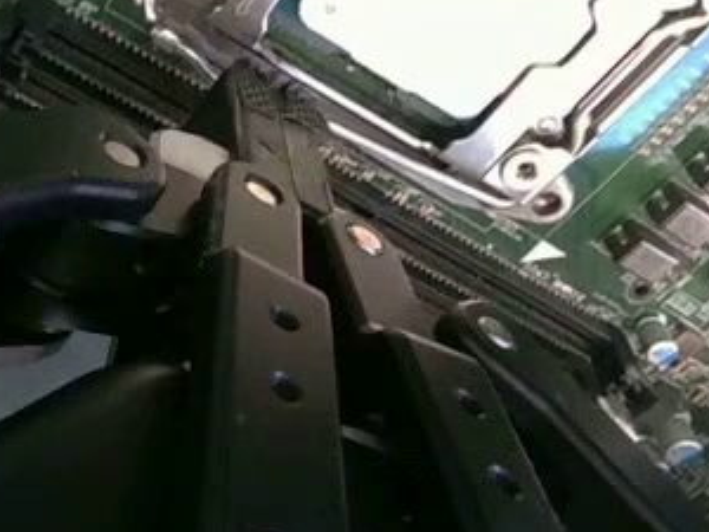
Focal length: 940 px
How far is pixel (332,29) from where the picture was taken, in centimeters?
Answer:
Looks like 15.2 cm.
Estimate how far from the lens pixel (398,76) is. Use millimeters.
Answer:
About 159 mm from the camera.
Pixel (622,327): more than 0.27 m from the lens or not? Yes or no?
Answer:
no
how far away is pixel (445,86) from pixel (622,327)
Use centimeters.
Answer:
That's roughly 7.6 cm.
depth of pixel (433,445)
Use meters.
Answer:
0.090 m or so.
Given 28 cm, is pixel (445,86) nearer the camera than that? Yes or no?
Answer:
yes
